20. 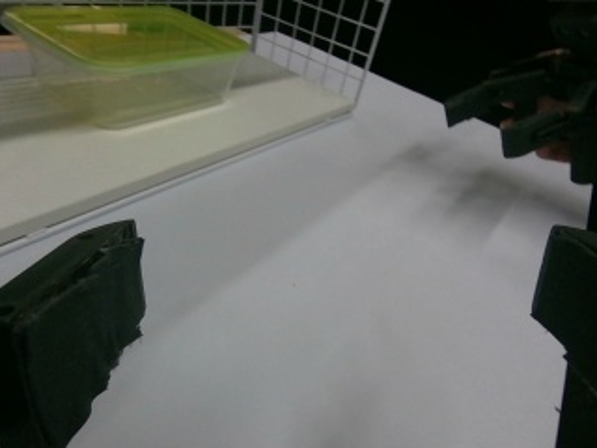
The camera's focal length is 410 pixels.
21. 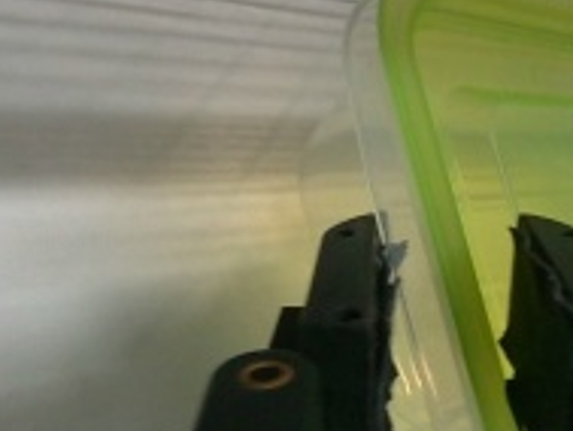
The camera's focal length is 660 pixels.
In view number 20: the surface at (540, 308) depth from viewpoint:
8.8 centimetres.
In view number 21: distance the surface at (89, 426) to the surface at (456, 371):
6.5 centimetres.
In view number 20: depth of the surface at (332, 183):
32.4 centimetres.
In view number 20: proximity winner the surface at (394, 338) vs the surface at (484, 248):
The surface at (394, 338).
